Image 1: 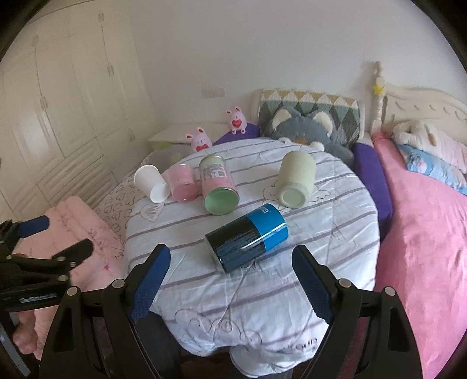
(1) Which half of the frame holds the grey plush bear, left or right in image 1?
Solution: right
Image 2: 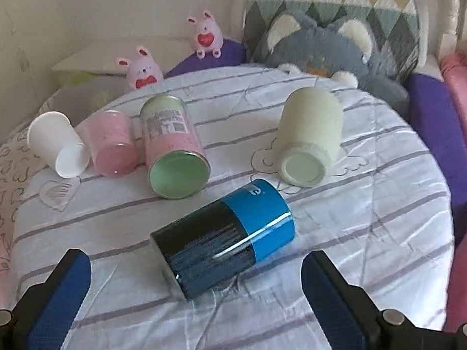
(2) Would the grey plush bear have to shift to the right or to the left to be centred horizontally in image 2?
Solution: left
